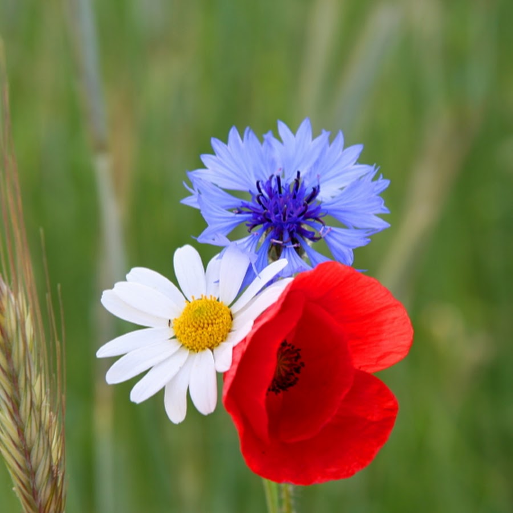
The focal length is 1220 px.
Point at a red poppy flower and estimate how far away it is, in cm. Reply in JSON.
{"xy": [317, 378], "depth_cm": 25.2}
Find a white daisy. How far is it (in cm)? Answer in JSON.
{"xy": [185, 325], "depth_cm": 24.6}
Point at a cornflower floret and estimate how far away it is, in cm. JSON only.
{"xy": [288, 195], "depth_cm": 27.4}
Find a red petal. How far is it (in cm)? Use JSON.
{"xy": [330, 442], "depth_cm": 24.7}
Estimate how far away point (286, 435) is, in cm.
24.6
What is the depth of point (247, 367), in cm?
23.4
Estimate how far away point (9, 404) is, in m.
0.24
